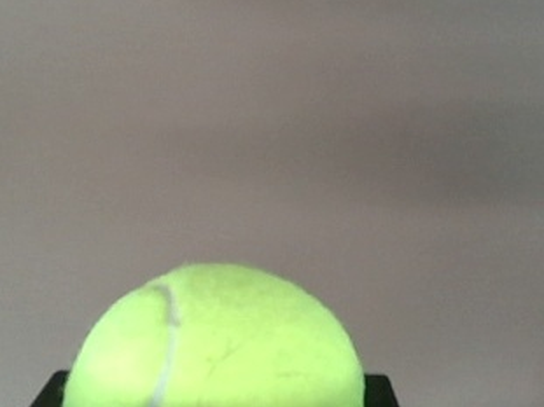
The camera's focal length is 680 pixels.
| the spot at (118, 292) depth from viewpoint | 45.4 cm |
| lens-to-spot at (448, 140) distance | 42.4 cm |
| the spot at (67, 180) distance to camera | 41.3 cm |
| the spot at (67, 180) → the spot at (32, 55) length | 8.0 cm |
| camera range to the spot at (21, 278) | 44.2 cm |
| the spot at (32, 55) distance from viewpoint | 37.4 cm |
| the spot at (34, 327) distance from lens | 46.1 cm |
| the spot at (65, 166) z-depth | 40.8 cm |
